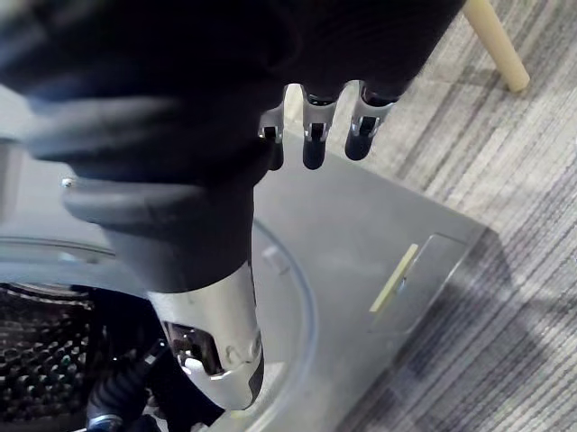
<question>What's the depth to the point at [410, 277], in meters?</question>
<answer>Estimated at 0.328 meters.</answer>
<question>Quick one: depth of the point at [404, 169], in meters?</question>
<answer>I'd estimate 0.492 meters.</answer>
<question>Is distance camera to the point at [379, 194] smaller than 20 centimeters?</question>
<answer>Nope</answer>
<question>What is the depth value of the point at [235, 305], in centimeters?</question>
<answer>Roughly 8.3 centimeters from the viewpoint.</answer>
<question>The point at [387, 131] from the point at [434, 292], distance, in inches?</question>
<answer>12.7 inches</answer>
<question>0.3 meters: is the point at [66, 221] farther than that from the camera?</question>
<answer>Nope</answer>
